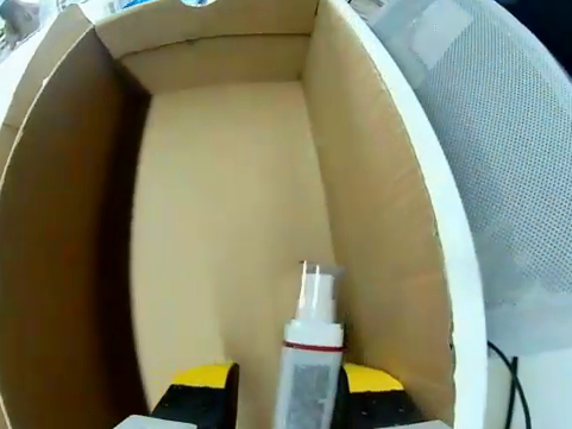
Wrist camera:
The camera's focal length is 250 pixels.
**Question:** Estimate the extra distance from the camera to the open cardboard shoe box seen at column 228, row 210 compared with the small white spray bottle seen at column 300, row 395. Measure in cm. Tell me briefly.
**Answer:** 6.5 centimeters farther.

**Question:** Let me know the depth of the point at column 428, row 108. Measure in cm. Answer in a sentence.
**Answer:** The depth is 24.7 centimeters.

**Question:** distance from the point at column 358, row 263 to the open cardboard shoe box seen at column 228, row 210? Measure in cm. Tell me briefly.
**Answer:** Close to 8.0 centimeters.

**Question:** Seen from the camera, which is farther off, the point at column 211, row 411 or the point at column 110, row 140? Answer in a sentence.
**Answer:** The farther one is the point at column 110, row 140.

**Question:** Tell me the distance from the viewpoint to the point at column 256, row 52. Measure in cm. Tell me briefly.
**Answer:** Maybe 16.3 centimeters.

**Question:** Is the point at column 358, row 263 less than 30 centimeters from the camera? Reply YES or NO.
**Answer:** YES

